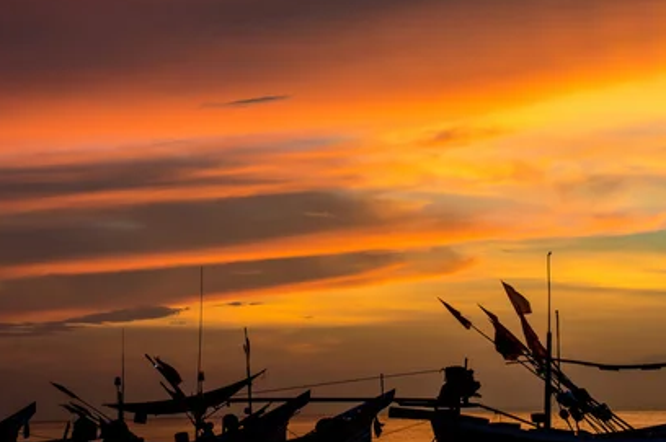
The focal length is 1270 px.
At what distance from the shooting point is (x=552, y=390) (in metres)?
50.5

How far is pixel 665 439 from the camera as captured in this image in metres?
51.6

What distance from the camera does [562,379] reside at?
51907 millimetres

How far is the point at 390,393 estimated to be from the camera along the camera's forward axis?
65774 mm

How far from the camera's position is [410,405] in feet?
164

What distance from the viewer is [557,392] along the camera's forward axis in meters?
51.4
